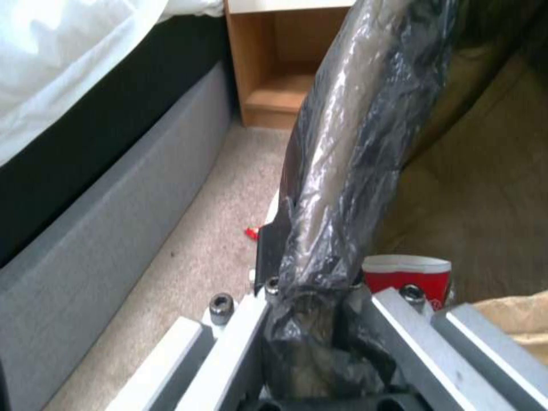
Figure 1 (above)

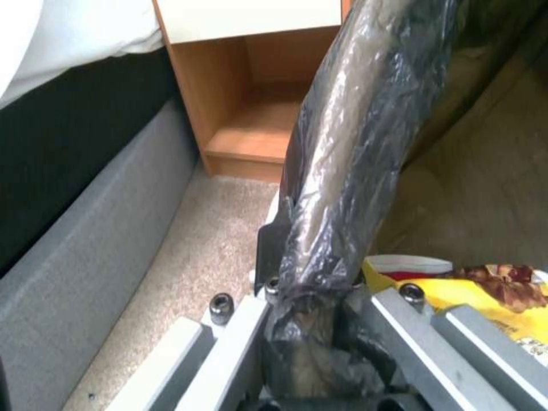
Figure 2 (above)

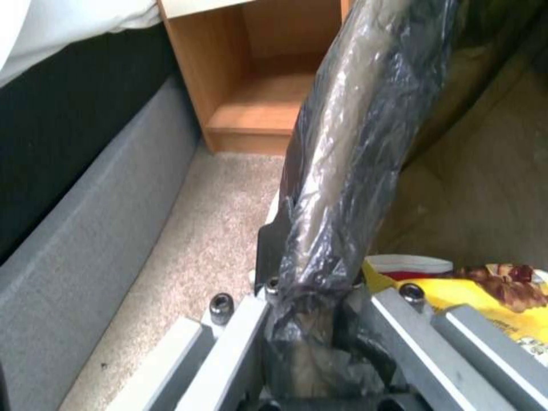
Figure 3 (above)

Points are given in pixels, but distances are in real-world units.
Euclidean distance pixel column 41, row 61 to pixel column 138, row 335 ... 38.9cm
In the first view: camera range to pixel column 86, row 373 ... 54.3cm
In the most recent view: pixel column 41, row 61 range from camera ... 42.4cm
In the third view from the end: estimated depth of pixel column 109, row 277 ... 58.0cm
